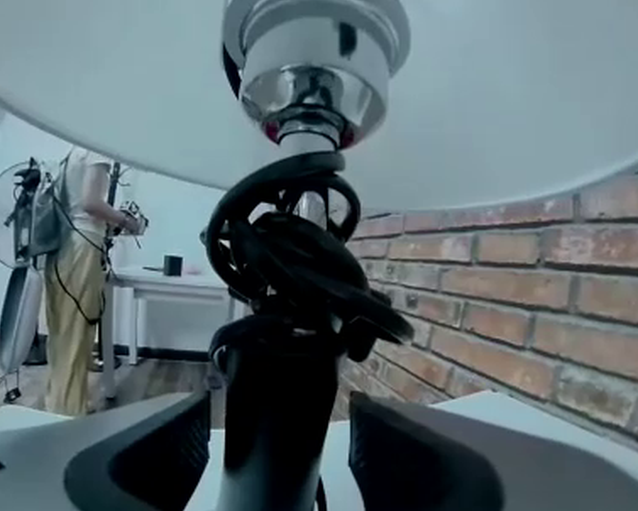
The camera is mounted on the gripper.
further back: the point at (503,227) or the point at (417,242)	point at (417,242)
distance to the point at (131,230) minus distance to the point at (391,271) (inches)	14
the point at (48,313) distance from lens (inches)	26
closest between the point at (461,227) and the point at (139,210)	point at (461,227)
Distance (the point at (139,210), the point at (48,313)) (inches)	24
